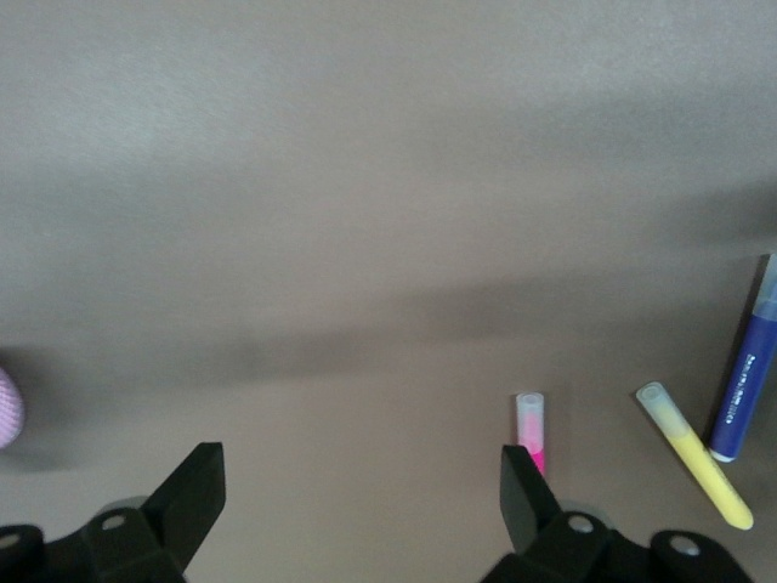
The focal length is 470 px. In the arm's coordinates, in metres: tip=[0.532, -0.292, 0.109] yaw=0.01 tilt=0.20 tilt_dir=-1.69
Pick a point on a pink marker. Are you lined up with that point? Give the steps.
Pink marker: at (529, 403)
Spot straight below the gripper: (379, 344)
Offset right in the picture ~ 0.091 m
Offset up in the picture ~ -0.039 m
Picture right, in the arm's axes = (cos(yaw), sin(yaw)) = (cos(0.01), sin(0.01)) = (1.000, 0.010)
Picture up, in the arm's axes = (-sin(yaw), cos(yaw)) = (-0.010, 1.000)
Move = offset right * picture right + offset up * picture up = 0.091 * (1.000, 0.010) + (-0.039) * (-0.010, 1.000) = (0.091, -0.038) m
Goal = tip + move = (0.532, -0.292) + (0.091, -0.038) = (0.623, -0.330) m
Length of the move = sqrt(0.091**2 + (-0.038)**2) = 0.099 m
Lined up (within 0.02 m)? 0.099 >= 0.02, so no
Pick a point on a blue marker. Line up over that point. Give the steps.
Blue marker: at (759, 343)
Spot straight below the gripper: (379, 344)
Offset right in the picture ~ 0.214 m
Offset up in the picture ~ 0.003 m
Picture right, in the arm's axes = (cos(yaw), sin(yaw)) = (cos(0.01), sin(0.01)) = (1.000, 0.010)
Picture up, in the arm's axes = (-sin(yaw), cos(yaw)) = (-0.010, 1.000)
Move = offset right * picture right + offset up * picture up = 0.214 * (1.000, 0.010) + 0.003 * (-0.010, 1.000) = (0.214, 0.005) m
Goal = tip + move = (0.532, -0.292) + (0.214, 0.005) = (0.746, -0.287) m
Length of the move = sqrt(0.214**2 + 0.005**2) = 0.214 m
Lined up before the move (within 0.02 m)? 0.214 >= 0.02, so no
